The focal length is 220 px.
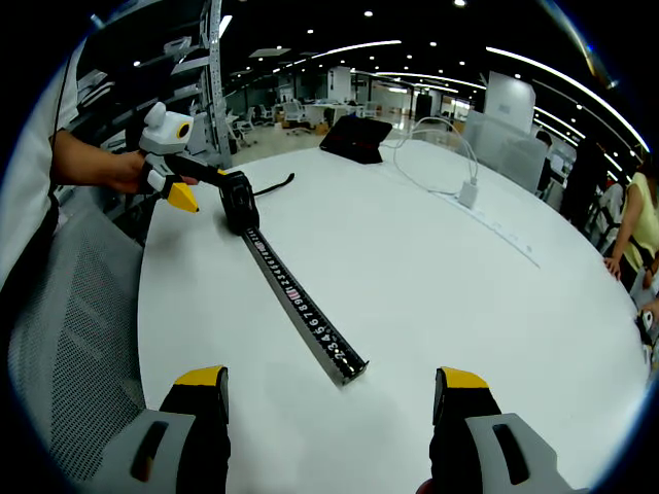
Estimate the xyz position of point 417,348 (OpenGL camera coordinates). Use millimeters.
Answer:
(82, -82, -186)

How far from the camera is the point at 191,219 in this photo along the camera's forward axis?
0.35 metres

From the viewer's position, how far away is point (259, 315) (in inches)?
8.33

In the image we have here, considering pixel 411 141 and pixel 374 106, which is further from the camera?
pixel 374 106

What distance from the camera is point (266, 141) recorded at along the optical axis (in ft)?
11.49

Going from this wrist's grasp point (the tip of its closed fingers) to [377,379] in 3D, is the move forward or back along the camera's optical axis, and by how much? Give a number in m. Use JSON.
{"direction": "forward", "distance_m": 0.041}

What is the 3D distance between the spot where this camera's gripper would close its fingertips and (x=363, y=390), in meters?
0.06

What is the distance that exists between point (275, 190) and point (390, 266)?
283 mm

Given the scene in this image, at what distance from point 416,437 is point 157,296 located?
0.33m

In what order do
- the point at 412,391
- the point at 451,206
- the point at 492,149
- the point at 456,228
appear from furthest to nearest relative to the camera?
1. the point at 492,149
2. the point at 451,206
3. the point at 456,228
4. the point at 412,391

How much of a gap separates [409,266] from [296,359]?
0.18 meters

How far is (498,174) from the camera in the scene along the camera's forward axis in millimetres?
653

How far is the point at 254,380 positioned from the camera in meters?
0.16

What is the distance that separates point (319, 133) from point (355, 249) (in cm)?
445.2

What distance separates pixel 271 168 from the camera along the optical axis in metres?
0.52

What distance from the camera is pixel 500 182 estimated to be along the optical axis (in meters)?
0.57

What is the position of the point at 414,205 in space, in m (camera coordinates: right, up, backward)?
(0.157, 0.109, -0.383)

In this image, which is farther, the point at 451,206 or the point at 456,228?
the point at 451,206

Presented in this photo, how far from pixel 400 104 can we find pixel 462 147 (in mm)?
5130

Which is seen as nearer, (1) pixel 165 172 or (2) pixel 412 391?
(2) pixel 412 391

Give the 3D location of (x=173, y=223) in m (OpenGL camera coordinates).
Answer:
(-0.316, 0.078, -0.348)

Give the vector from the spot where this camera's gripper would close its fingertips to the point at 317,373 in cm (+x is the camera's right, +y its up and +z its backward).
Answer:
(-1.6, -3.3, -4.5)

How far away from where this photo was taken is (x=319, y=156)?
1.898 ft

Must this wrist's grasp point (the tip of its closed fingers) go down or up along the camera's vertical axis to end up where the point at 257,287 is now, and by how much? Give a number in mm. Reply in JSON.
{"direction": "up", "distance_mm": 34}

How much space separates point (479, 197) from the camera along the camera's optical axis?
1.455ft

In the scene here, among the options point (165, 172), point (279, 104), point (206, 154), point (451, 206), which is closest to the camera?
point (165, 172)

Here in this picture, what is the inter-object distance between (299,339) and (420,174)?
51.5 cm
